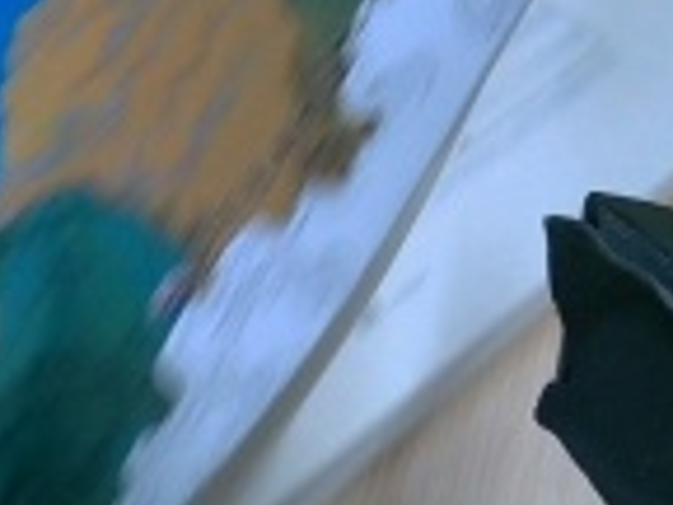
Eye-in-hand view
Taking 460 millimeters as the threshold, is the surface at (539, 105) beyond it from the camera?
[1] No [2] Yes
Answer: 1
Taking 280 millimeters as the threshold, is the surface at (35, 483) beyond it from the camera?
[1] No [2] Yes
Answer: 1
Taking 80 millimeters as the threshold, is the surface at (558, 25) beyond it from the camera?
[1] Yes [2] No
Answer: 1
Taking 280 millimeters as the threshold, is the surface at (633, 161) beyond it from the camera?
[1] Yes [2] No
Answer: 2
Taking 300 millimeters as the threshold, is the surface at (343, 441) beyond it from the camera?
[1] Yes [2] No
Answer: 2
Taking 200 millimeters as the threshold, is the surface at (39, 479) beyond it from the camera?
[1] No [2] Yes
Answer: 1
